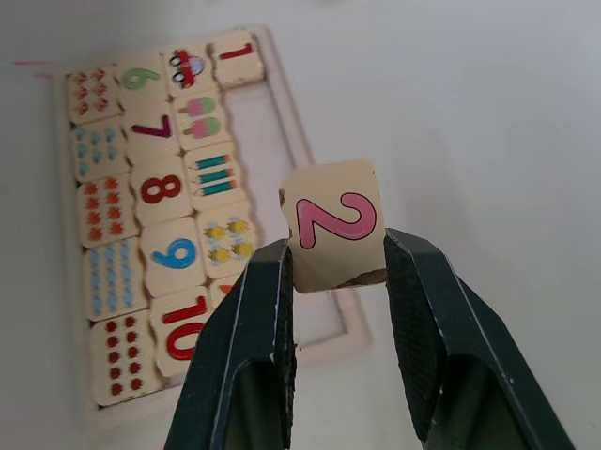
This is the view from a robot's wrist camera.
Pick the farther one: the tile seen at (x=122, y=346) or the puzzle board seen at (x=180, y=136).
puzzle board

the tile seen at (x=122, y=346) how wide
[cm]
2.8

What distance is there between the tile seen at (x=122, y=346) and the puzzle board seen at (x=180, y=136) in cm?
11.0

